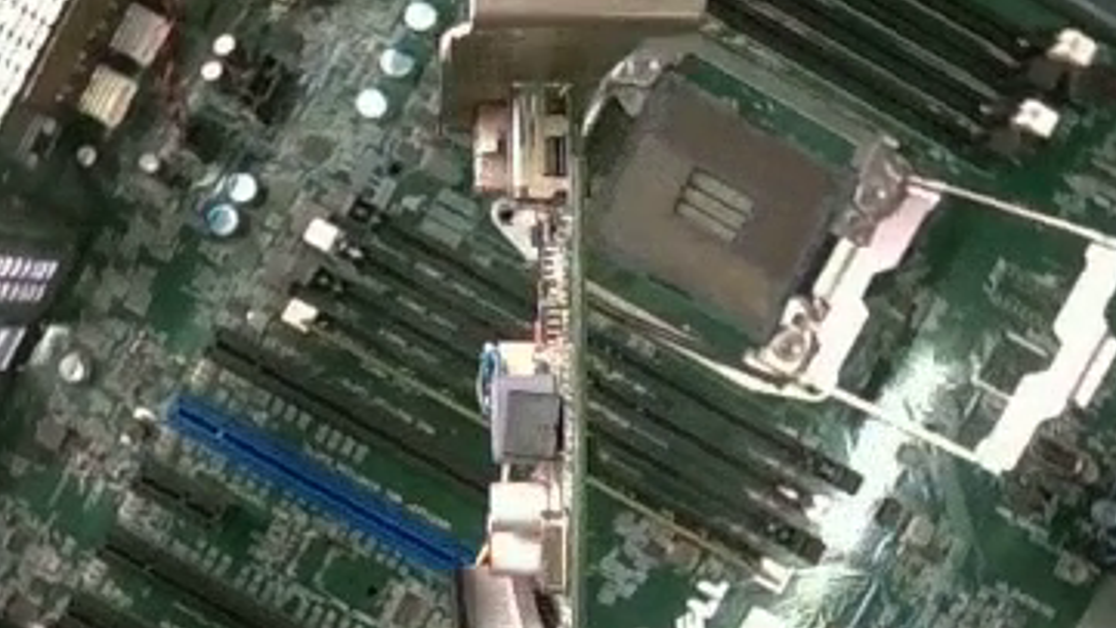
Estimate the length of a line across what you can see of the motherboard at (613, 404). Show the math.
Actual size ≈ 30.0 cm
Edges: (55, 148), (1078, 617)
Size in pixels = √((1078 − 55)² + (617 − 148)²) = 1125 px
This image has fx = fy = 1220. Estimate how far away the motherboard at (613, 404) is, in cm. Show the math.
Depth = focal length × actual size ÷ size in pixels = 1220 × 30.0 ÷ 1125 = 32.5 cm
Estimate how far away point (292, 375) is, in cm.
32.0
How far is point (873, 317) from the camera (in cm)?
31.7
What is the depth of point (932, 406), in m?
0.33
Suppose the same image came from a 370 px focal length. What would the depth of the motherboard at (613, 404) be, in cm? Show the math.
Depth = focal length × actual size ÷ size in pixels = 370 × 30.0 ÷ 1125 = 9.9 cm
